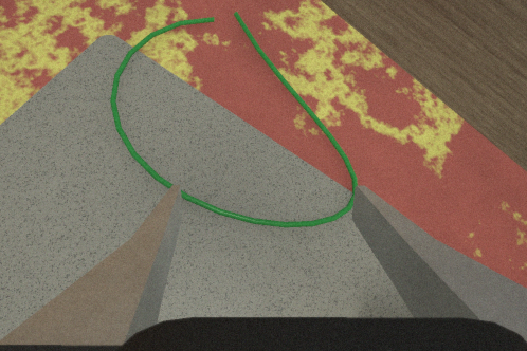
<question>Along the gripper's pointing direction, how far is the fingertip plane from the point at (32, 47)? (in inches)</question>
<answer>6.5 in</answer>
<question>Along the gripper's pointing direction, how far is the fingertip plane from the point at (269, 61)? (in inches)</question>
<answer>7.6 in</answer>
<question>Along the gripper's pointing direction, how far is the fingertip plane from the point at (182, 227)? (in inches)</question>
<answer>3.7 in</answer>
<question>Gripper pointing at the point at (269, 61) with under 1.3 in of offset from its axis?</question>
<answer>no</answer>
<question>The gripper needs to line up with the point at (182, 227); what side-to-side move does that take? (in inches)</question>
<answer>left: 1.8 in</answer>
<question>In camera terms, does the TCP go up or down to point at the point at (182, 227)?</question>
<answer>down</answer>
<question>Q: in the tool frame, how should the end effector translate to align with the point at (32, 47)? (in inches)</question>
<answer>left: 6.3 in; up: 2.0 in</answer>
